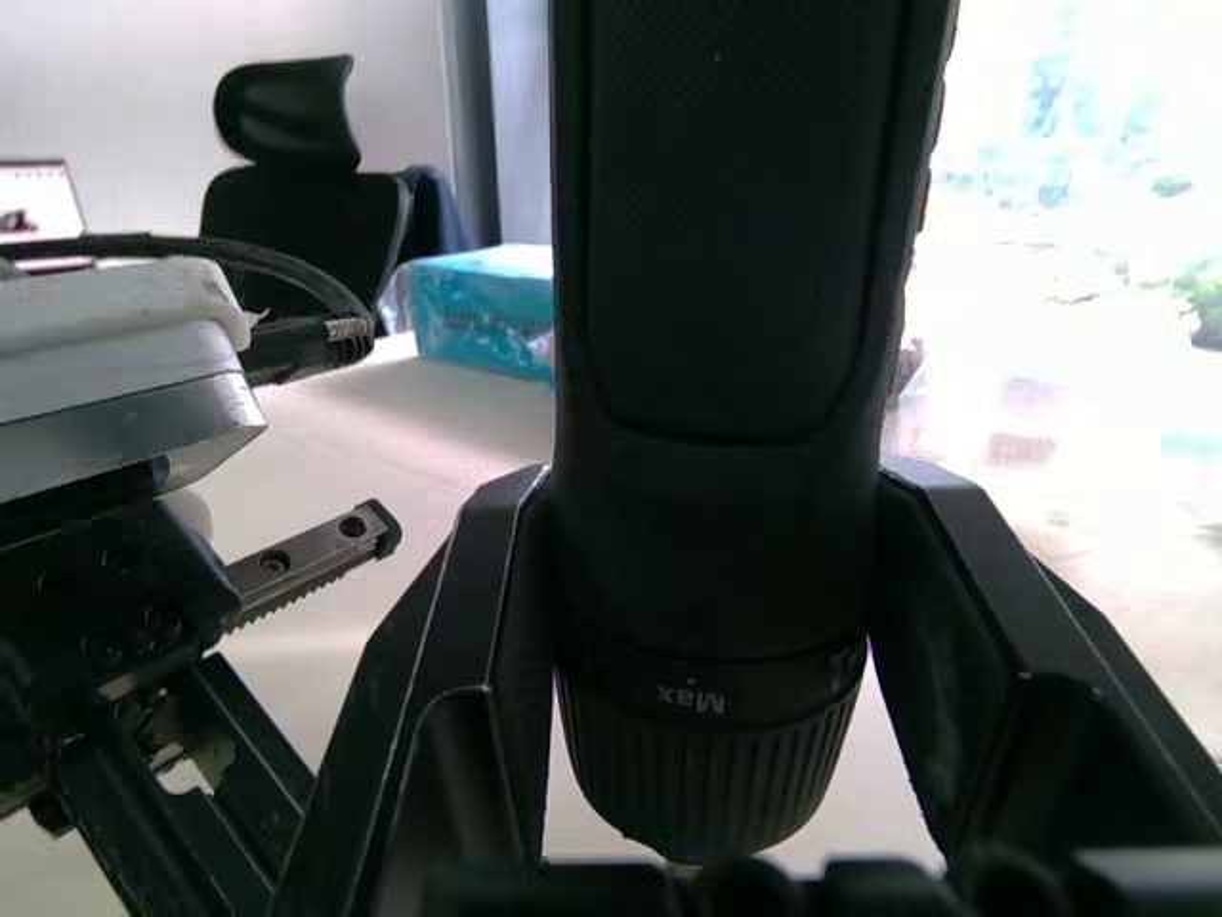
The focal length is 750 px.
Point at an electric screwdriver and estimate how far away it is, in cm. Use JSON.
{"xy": [745, 142], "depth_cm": 6.1}
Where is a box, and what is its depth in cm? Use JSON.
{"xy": [482, 304], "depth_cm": 66.7}
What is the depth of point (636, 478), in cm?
7.3
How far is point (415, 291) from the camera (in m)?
0.71
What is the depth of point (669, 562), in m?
0.07
